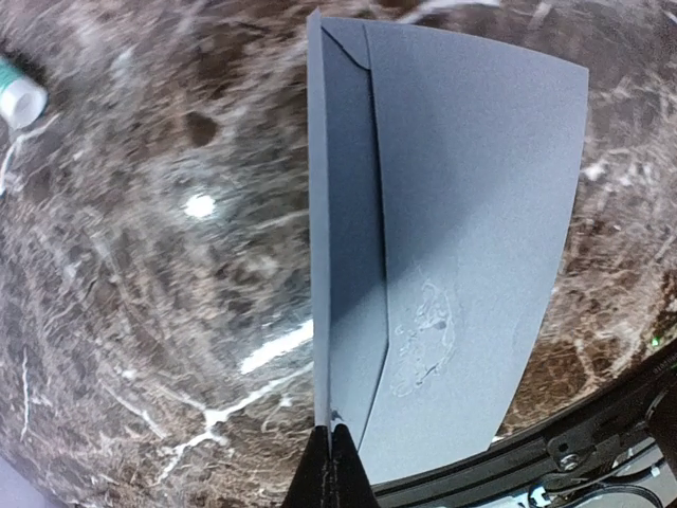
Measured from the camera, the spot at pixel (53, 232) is 17.9 centimetres away.
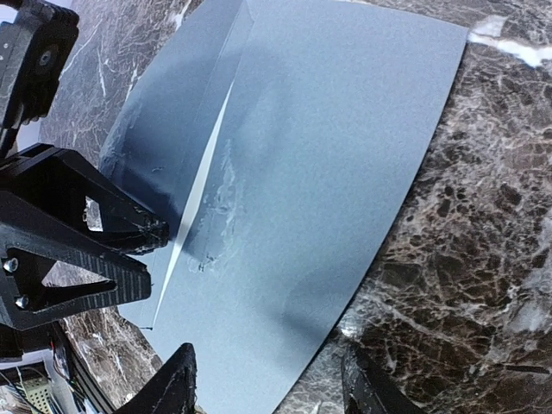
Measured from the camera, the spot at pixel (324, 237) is 10.4 centimetres away.
